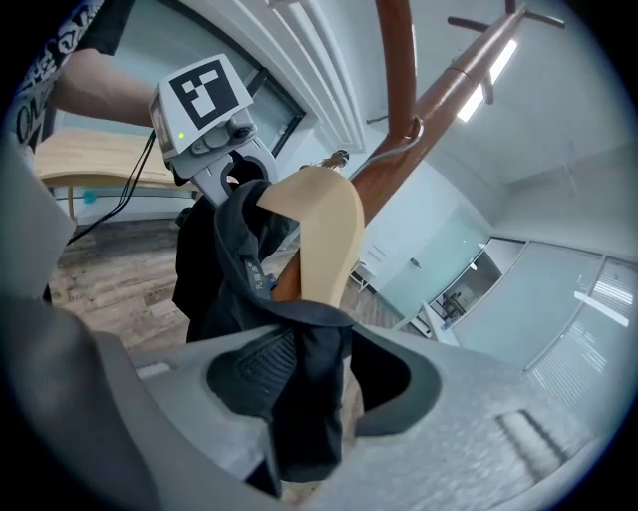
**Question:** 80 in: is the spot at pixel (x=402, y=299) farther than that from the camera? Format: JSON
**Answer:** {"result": true}

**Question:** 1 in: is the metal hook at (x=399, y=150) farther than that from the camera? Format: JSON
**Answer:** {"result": true}

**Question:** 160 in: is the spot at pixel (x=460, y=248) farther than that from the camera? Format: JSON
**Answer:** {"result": false}

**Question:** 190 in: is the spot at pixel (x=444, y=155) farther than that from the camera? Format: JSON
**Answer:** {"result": false}

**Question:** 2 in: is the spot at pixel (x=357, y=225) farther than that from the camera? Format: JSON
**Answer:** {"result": true}

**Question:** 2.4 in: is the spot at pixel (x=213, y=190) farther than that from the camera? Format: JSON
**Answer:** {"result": true}

